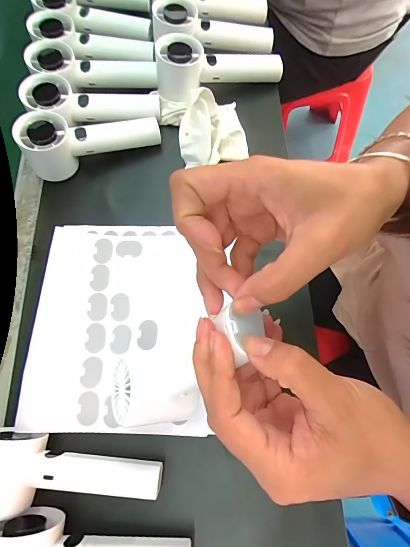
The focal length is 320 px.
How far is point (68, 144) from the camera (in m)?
0.35
